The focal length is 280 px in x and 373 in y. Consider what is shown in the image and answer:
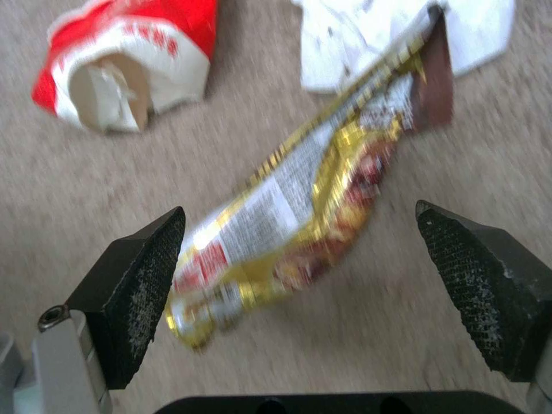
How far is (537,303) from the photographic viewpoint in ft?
0.233

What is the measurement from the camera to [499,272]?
0.265 ft

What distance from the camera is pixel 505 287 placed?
0.258ft

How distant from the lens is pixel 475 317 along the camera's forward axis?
0.091m

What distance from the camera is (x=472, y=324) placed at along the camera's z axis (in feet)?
0.302

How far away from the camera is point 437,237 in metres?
0.111

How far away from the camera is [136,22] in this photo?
184mm

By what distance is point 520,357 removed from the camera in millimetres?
75

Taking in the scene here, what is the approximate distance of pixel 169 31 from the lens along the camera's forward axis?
0.608 ft
